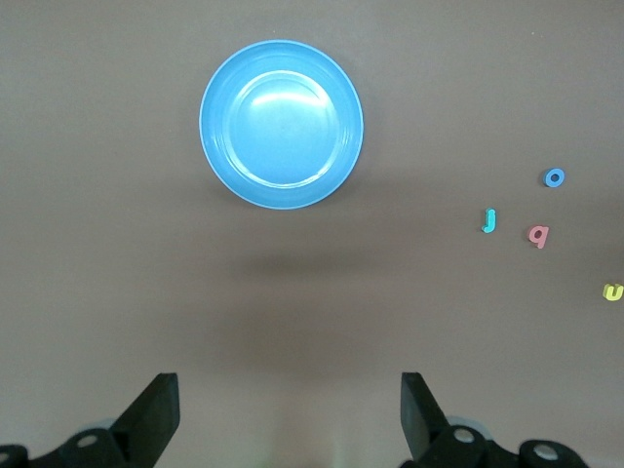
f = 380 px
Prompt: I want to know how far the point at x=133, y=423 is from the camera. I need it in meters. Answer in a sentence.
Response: The point at x=133, y=423 sits 0.114 m from the camera.

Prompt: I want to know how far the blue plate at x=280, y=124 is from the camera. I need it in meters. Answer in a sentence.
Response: The blue plate at x=280, y=124 sits 0.474 m from the camera.

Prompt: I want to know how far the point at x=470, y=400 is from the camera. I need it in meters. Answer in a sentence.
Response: The point at x=470, y=400 sits 0.612 m from the camera.

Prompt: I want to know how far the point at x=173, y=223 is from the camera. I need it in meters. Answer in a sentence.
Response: The point at x=173, y=223 sits 0.516 m from the camera.

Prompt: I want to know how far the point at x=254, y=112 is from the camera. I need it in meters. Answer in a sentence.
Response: The point at x=254, y=112 sits 0.469 m from the camera.

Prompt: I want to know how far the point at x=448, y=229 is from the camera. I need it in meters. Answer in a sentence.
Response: The point at x=448, y=229 sits 0.523 m from the camera.

